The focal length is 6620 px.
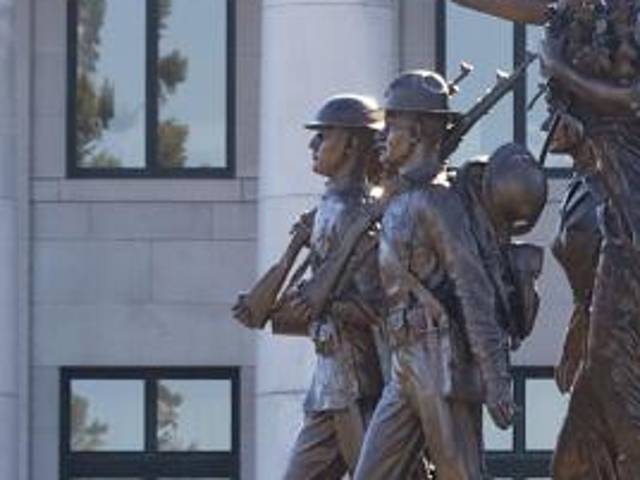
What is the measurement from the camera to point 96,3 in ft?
210

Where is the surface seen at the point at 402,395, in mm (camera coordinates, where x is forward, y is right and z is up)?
(30420, 379, -713)

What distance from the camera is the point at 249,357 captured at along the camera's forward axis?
6360 centimetres

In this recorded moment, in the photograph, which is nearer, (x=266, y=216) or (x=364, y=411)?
(x=364, y=411)

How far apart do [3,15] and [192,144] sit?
509 cm

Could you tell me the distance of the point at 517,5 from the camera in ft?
103

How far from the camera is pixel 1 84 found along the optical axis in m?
59.3

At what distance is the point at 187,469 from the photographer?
63599mm

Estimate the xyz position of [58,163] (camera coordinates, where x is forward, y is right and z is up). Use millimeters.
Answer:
(63824, -2521, 737)

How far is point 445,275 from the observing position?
30.5 m

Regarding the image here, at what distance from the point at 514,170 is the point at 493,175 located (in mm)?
137

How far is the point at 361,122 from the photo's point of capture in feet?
102

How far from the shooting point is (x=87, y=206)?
63.7 metres

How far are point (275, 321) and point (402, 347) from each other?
71cm

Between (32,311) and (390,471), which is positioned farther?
(32,311)

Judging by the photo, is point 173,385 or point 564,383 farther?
point 173,385

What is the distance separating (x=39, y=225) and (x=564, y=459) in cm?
3264

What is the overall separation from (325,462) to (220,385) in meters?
32.8

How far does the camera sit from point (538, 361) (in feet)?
207

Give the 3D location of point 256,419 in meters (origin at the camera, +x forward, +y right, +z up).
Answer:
(60.82, -0.58, -1.65)

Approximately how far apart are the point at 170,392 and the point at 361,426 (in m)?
33.0
